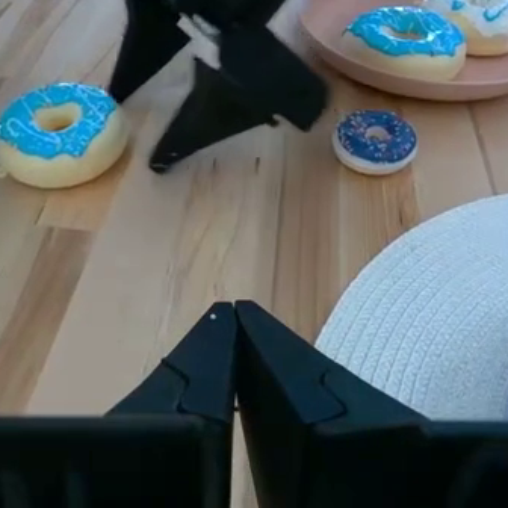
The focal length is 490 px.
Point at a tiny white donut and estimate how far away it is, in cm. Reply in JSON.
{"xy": [483, 3], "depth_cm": 35.1}
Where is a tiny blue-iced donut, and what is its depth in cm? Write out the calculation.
Location: (375, 138)
Edges: (333, 142), (416, 142)
Apparent size = 416 - 333 = 83 px
True size ≈ 4.8 cm
Depth = focal length · true size / apparent size = 490 · 4.8 / 83 = 28.3 cm
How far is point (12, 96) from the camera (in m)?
0.364
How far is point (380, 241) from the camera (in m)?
0.258
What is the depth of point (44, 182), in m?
0.284
